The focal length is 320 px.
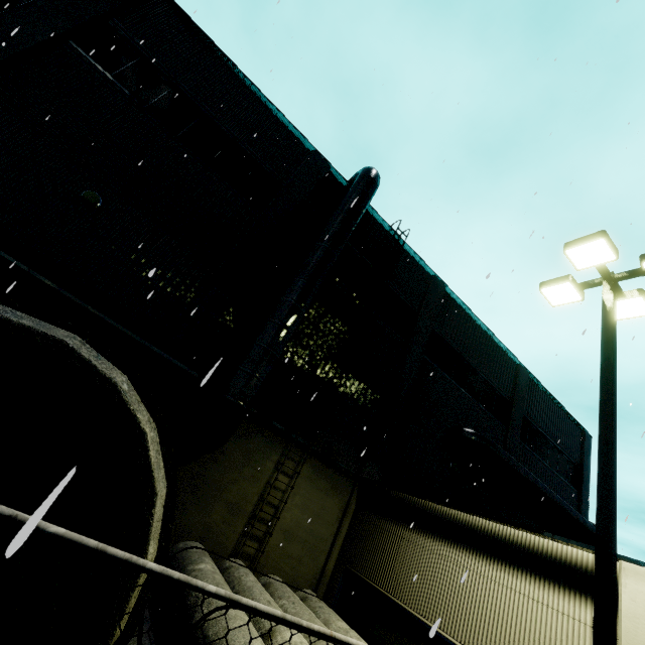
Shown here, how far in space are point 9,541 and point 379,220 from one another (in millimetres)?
14521

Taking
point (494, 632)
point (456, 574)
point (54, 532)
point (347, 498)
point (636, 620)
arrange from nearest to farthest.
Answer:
point (54, 532)
point (636, 620)
point (494, 632)
point (456, 574)
point (347, 498)

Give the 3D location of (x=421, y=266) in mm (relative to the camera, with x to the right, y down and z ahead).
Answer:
(4867, -2742, 15812)

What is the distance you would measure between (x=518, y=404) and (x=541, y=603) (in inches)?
523

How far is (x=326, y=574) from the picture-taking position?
9.92 m

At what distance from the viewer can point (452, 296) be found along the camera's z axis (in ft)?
54.5

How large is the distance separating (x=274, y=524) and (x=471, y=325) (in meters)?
13.3

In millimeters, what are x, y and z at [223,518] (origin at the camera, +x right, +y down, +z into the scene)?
(-2741, 5413, 8906)

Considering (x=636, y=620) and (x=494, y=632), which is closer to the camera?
(x=636, y=620)

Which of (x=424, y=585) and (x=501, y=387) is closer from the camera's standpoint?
(x=424, y=585)

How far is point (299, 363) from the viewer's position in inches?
439

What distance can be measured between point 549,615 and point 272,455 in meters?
7.13

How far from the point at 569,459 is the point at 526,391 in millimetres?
5711

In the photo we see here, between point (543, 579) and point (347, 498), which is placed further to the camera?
point (347, 498)

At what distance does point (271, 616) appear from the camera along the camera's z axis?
1.54m

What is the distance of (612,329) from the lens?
6062 mm

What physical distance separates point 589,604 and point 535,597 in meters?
0.87

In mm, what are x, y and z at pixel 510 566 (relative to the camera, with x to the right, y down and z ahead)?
(3934, 5115, 6750)

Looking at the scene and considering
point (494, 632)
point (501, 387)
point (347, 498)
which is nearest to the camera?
point (494, 632)

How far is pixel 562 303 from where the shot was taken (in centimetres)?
768

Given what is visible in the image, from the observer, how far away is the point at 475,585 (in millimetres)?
7020

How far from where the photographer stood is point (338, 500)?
10.9 meters

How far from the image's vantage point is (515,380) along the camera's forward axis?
1816 cm
